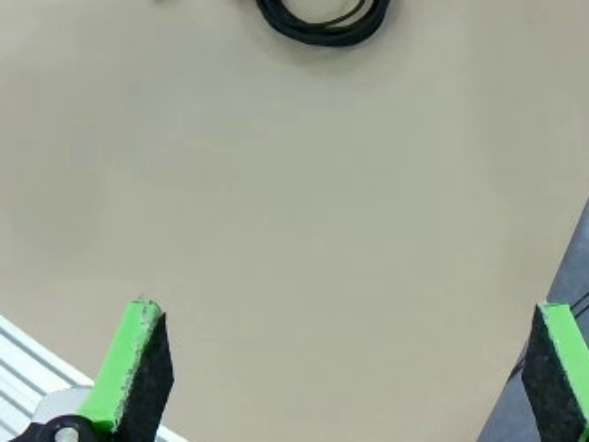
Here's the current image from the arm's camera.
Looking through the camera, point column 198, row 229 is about 53 cm away.
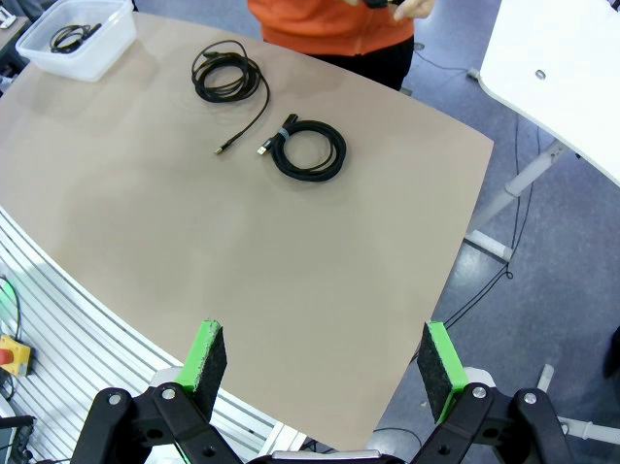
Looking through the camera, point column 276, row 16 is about 66 cm away.
